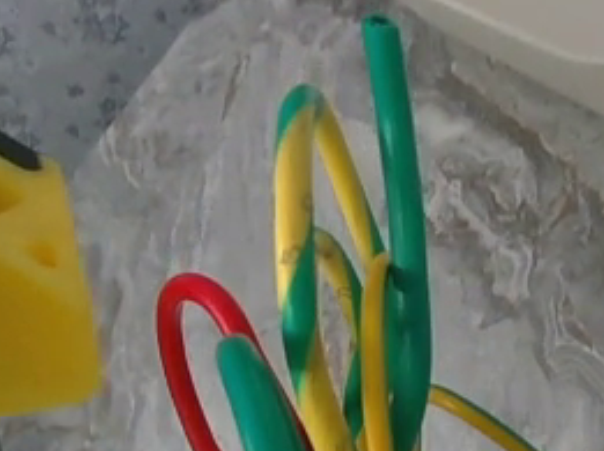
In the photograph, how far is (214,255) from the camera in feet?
1.64

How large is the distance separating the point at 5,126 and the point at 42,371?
620 millimetres

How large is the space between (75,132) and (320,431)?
686 millimetres

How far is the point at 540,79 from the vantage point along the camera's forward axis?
1.157 ft

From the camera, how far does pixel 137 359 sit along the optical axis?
50.3 centimetres

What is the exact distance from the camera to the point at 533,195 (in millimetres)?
363

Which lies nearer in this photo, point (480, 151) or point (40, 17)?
point (480, 151)

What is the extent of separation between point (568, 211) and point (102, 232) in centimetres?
34.6

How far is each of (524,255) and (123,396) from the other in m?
0.25

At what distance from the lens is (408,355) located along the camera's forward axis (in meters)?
0.08

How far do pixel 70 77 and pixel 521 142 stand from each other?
1.430 feet

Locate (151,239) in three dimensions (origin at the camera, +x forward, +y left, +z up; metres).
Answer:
(0.552, 0.090, -0.008)

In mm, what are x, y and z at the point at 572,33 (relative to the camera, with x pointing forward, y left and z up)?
(381, -116, 82)

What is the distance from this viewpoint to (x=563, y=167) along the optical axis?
0.36 meters

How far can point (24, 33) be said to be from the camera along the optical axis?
0.68m

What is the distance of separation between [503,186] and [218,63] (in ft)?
0.91

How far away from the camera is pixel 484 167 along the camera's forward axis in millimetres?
389

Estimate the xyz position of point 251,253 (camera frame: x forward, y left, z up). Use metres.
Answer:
(0.476, 0.026, -0.014)

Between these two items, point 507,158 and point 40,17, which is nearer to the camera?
point 507,158

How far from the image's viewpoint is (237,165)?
0.53 metres
